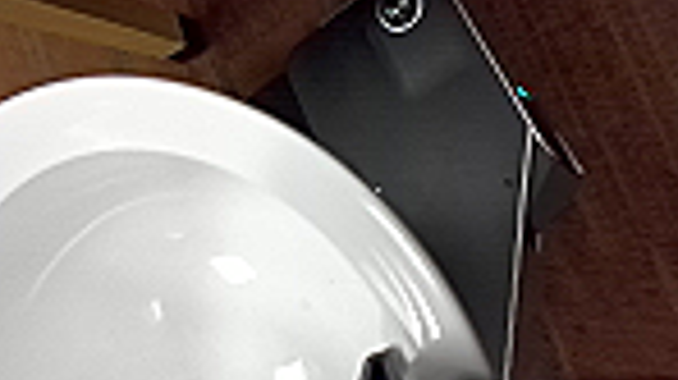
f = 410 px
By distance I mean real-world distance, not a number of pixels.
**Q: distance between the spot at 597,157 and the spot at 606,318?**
252 millimeters.

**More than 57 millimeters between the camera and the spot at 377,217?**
Yes.

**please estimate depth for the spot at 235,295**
171 millimeters.

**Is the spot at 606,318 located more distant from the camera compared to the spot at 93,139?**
Yes.

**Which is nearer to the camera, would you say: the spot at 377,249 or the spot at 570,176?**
The spot at 377,249.

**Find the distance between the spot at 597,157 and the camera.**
616 millimeters.

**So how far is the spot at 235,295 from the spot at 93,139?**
79 millimeters.

